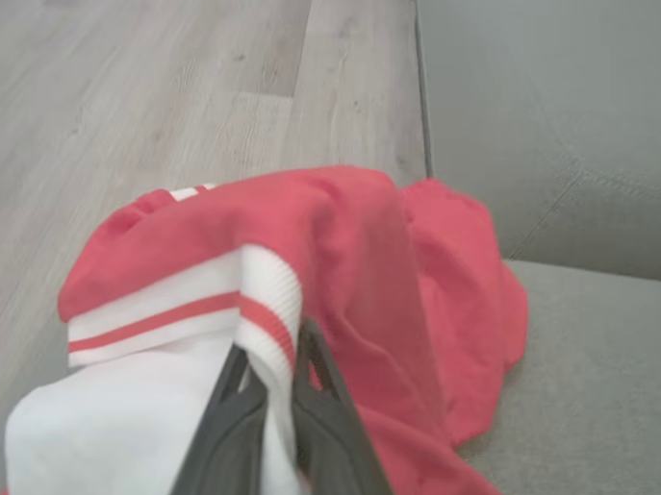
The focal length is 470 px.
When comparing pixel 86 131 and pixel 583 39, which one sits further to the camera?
pixel 86 131

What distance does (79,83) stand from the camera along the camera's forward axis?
3.501 ft

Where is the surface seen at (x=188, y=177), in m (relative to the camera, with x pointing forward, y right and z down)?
(0.898, -0.275, -0.136)

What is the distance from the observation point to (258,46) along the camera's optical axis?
1259 mm

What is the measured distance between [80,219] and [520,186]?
27.35 inches

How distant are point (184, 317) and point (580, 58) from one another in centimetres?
62.1

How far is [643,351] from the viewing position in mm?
292

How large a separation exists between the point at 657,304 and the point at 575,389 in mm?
110

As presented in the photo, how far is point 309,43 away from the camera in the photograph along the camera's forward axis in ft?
4.245

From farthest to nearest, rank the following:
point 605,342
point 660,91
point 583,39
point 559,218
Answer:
point 583,39
point 660,91
point 559,218
point 605,342

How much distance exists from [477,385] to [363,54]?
1201mm

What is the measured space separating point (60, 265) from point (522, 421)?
0.726 m

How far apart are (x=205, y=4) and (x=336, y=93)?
57.0 centimetres

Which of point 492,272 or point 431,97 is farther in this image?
point 431,97

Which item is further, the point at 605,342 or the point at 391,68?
the point at 391,68

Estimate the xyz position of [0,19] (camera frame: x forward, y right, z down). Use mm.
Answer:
(1229, -903, -632)

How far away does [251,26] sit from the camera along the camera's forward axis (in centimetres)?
132.7

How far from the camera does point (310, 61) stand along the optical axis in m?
1.233

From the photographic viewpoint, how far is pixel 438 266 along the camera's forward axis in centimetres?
25.2

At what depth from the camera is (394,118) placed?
43.50 inches

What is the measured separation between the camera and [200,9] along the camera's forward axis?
136.8 centimetres

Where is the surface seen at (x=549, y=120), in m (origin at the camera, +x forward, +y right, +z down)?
(0.530, 0.228, -0.132)

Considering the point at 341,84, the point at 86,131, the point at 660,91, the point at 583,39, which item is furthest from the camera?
the point at 341,84
